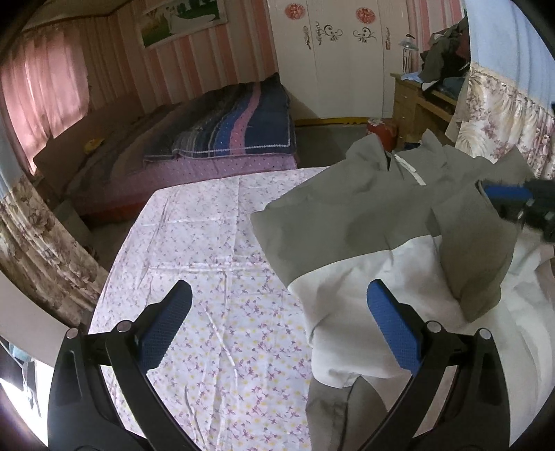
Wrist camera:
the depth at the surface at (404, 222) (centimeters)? 20.7 centimeters
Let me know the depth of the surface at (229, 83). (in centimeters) 242.2 centimeters
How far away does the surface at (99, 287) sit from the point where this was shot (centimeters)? 85.1 centimeters
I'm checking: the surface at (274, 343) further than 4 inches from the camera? yes
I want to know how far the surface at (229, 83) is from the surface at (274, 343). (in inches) 120.9 inches
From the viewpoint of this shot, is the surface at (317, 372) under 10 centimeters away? no
